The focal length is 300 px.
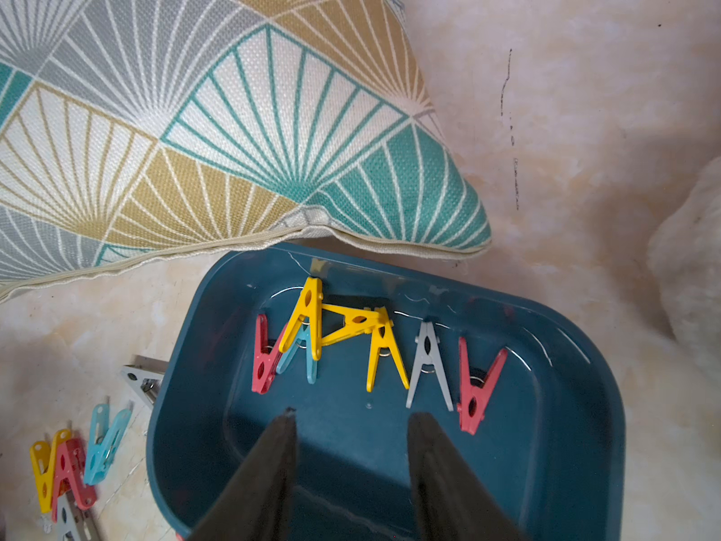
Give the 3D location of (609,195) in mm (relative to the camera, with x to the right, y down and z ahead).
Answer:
(187, -53, 235)

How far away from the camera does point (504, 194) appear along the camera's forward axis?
24.9 centimetres

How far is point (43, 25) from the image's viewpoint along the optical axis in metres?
0.145

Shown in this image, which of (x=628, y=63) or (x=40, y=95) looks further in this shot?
(x=628, y=63)

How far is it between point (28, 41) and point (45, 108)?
33mm

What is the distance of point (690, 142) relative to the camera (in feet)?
0.772

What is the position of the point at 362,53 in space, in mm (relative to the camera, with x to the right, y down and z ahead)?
(1, -97, 145)

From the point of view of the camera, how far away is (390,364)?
0.227 metres

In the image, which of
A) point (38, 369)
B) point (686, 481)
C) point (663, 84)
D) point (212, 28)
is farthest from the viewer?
point (38, 369)

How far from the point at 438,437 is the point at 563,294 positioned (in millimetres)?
191

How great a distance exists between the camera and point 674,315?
159mm

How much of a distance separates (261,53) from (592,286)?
249 mm

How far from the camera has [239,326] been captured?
24.2 centimetres

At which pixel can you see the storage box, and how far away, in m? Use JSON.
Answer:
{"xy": [568, 375], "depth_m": 0.177}

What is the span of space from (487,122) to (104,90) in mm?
270

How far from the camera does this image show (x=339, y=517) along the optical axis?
0.207 meters

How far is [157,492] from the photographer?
0.175m

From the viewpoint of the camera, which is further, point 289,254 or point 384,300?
point 384,300
